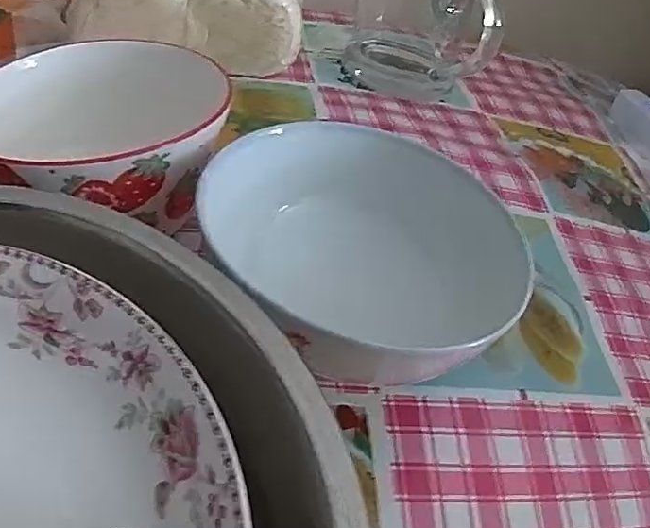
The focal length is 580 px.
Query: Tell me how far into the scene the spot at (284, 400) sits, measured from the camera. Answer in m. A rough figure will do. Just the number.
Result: 0.13
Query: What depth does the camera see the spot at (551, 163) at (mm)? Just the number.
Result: 373
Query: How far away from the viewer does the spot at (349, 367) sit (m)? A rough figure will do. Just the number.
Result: 0.16
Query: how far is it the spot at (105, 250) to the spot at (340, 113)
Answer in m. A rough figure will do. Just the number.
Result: 0.22
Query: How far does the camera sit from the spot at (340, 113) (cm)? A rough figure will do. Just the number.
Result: 35
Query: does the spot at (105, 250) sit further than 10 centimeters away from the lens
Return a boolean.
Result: True
